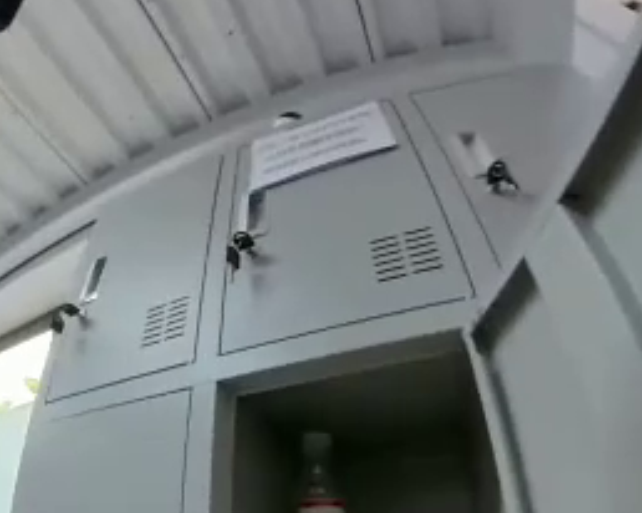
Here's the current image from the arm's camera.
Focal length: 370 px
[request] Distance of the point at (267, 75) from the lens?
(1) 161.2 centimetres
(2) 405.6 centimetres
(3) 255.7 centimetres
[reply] 1
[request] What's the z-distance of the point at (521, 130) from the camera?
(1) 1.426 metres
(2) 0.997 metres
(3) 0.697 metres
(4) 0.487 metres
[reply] 4
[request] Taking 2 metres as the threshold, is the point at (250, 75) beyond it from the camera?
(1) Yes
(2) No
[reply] 2
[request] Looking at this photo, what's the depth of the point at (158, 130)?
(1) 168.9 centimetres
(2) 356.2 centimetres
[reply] 1
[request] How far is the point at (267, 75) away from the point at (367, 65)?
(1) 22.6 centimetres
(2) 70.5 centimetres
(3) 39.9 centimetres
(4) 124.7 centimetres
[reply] 3
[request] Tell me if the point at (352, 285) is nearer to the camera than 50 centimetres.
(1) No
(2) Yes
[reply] 2
